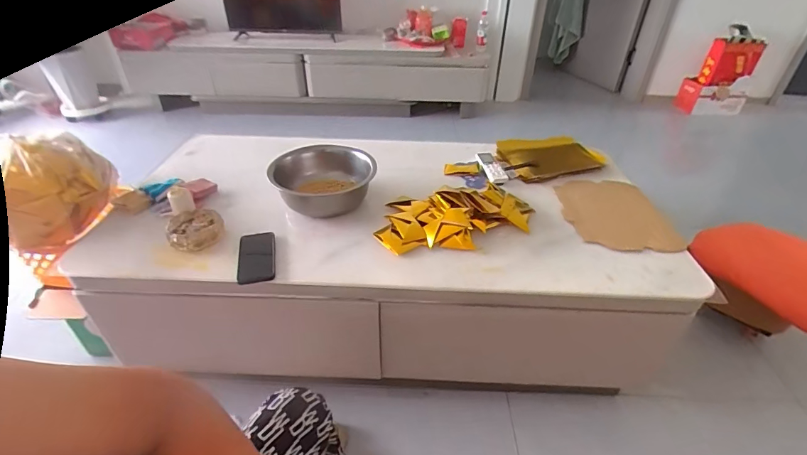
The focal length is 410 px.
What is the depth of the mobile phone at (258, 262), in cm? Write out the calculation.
Edges: (256, 233), (256, 283)
Physical size parallel to the image plane: about 10.9 cm
Apparent size = 283 - 233 = 50 px
Depth = focal length * physical size / apparent size = 410 * 10.9 / 50 = 89.4 cm
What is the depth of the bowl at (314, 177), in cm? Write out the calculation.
Edges: (265, 173), (376, 173)
Physical size parallel to the image plane: about 30.1 cm
Apparent size = 376 - 265 = 111 px
Depth = focal length * physical size / apparent size = 410 * 30.1 / 111 = 111.2 cm
